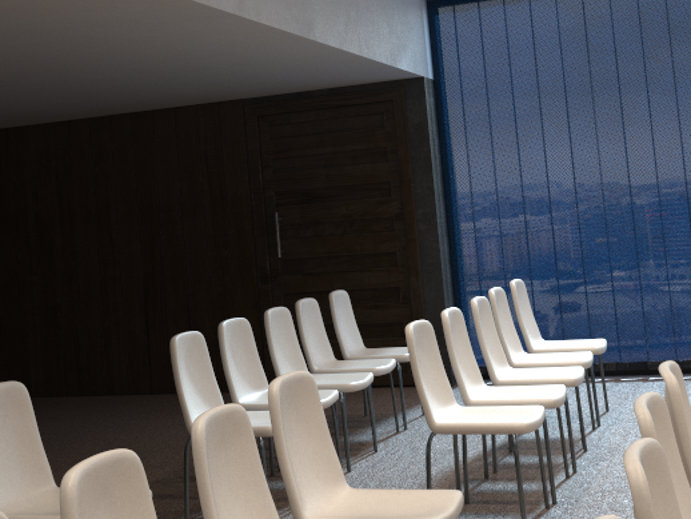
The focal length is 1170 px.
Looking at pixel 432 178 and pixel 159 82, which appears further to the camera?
pixel 432 178

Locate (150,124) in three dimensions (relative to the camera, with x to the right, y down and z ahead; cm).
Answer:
(-171, -118, 1010)

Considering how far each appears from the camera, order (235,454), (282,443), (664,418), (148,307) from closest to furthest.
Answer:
1. (664,418)
2. (235,454)
3. (282,443)
4. (148,307)

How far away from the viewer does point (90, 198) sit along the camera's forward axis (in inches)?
407

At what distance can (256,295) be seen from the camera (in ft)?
32.4

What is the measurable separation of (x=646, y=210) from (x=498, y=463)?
325 cm

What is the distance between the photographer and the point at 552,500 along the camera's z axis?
566 centimetres

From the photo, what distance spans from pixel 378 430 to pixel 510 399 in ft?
7.20

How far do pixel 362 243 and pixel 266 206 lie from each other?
2.94ft

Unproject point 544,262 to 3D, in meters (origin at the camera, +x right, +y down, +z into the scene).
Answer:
(1.56, 0.01, 9.35)

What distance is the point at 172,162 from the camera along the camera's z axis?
10.0 meters

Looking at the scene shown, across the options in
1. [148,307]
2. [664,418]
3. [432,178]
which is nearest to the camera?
[664,418]

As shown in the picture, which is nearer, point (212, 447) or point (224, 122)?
point (212, 447)

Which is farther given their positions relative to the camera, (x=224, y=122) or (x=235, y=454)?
(x=224, y=122)

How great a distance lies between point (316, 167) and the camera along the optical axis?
9701 mm

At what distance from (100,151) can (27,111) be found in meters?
1.04

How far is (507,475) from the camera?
20.7 feet

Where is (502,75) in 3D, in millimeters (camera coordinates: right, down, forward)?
(1259, -1480, 9363)

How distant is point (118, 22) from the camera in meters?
5.68

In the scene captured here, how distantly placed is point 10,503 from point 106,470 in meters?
1.61

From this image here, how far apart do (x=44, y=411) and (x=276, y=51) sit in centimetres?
415

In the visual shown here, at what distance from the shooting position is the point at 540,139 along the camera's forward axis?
931cm

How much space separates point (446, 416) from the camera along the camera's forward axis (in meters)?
5.47
